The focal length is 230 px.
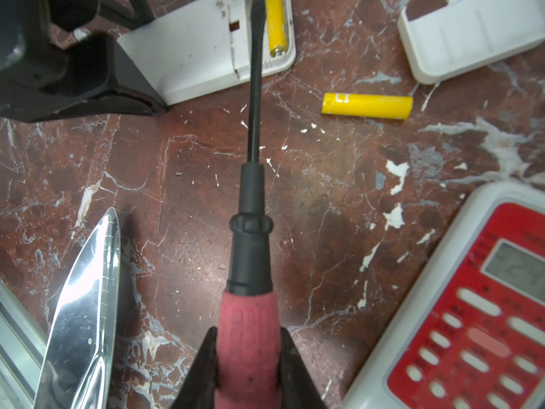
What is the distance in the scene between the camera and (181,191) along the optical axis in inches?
6.22

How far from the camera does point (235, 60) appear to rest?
14.0 centimetres

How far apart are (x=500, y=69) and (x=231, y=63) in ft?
0.45

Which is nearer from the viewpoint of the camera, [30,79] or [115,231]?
[30,79]

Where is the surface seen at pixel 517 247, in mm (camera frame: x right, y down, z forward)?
(100, 17, 108)

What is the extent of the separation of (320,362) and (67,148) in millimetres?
249

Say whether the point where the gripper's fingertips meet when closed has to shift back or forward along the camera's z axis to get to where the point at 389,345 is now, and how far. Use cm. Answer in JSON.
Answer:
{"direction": "forward", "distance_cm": 2.2}

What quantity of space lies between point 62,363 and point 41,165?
0.16 metres

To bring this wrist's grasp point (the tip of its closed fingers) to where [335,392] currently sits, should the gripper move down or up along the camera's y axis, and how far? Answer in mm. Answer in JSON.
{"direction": "down", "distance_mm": 47}

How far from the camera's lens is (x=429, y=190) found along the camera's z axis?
0.428 ft

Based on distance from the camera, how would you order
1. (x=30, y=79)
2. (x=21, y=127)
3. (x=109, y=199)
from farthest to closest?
(x=21, y=127)
(x=109, y=199)
(x=30, y=79)

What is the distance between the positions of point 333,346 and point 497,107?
0.14 meters

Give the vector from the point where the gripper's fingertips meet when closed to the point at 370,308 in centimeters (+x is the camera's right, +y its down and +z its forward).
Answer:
(6.5, 0.2, 3.9)

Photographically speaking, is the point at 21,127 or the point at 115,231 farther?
the point at 21,127

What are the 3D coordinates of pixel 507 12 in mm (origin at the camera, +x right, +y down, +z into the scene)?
(110, -86, 126)

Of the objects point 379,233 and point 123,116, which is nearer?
point 379,233

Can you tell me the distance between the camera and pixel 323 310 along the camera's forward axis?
0.14 m

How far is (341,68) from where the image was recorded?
0.465 feet

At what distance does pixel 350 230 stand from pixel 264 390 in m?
0.09

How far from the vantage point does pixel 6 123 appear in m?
0.20

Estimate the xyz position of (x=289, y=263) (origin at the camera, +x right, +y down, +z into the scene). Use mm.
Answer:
(9, 33, 141)

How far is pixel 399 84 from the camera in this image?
0.14 m

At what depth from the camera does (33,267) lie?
0.18m

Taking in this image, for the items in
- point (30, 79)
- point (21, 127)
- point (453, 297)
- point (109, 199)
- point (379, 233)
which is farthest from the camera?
point (21, 127)

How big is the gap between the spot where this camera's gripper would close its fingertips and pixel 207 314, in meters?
0.07

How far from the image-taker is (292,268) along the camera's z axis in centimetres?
14.1

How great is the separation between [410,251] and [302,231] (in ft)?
0.18
